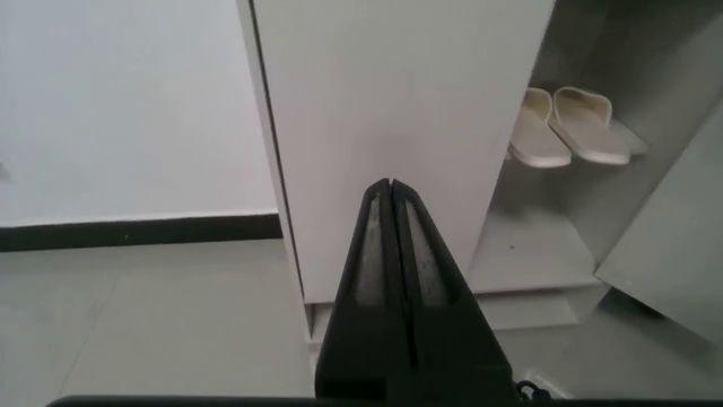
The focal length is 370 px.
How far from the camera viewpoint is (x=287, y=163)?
0.36 m

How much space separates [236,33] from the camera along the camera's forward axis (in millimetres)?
529

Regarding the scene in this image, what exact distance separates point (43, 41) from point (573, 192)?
33.76 inches

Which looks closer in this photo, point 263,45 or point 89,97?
point 263,45

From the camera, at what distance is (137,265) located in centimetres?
75.5

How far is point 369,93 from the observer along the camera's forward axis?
323 mm

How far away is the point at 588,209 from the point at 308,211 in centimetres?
48.1

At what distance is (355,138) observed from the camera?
352 mm

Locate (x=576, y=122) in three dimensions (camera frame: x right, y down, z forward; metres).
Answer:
(0.296, -0.115, 0.499)

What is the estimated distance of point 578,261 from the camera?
60.3 centimetres

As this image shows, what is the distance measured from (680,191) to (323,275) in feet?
1.46

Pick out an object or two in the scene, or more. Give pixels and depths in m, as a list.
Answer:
- white slippers (571, 124): 0.493 m

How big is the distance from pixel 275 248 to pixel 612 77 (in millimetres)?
668

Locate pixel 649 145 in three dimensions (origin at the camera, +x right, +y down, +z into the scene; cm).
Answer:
(38.1, -8.1, 48.1)

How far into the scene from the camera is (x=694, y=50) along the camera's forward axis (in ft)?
1.37

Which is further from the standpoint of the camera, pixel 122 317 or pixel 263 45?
pixel 122 317

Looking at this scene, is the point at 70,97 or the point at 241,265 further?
the point at 241,265

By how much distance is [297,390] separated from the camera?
0.59 meters
